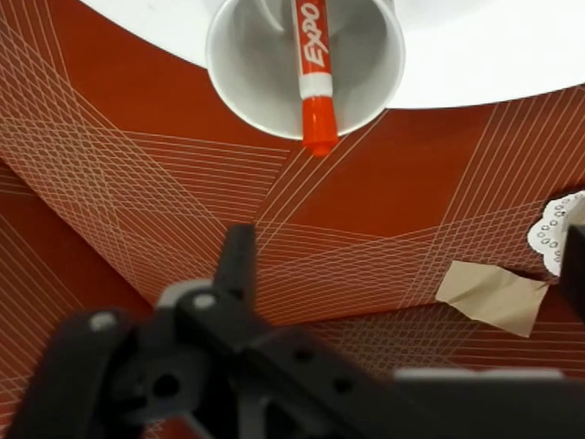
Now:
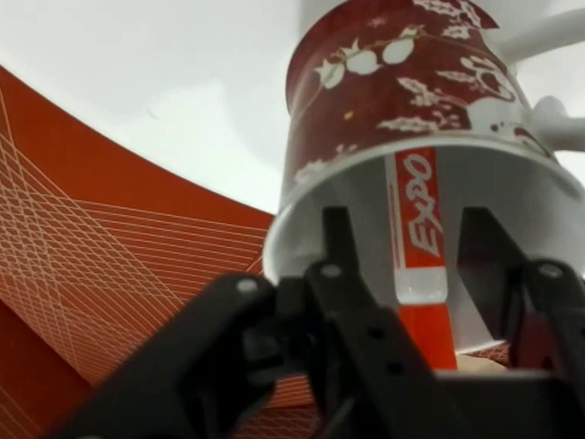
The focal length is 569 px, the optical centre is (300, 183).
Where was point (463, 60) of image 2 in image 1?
out of view
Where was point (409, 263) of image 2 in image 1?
[305, 70]
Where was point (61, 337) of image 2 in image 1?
[123, 258]
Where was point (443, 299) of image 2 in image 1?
[329, 93]
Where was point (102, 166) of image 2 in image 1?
[142, 99]
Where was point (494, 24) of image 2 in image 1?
out of view
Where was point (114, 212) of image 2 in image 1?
[156, 140]
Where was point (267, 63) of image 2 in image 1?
out of view
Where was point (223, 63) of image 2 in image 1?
out of view
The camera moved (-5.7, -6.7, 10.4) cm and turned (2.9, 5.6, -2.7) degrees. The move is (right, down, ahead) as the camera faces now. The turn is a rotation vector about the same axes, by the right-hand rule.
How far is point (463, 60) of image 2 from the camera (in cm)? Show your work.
Match in image 1: out of view, so can't triangulate
Depth by eye ~ 16.6 cm
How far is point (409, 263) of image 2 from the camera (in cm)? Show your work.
Match in image 1: (305, 70)
Lens distortion: small
Corrected for the turn = (305, 70) rotated by (-2.9, -5.6, 2.7) degrees = (254, 98)
Disparity in y = 98 - 263 = -165 px
Pixels from centre = 98 - 183 = -85 px
Depth = (focal length * move down - pixels from centre * move ahead) / disparity = (569 * (-6.7) - (-85) * 10.4) / (-165) = (-3812.3 - (-884)) / (-165) = -2928.3 / (-165) = 17.7 cm
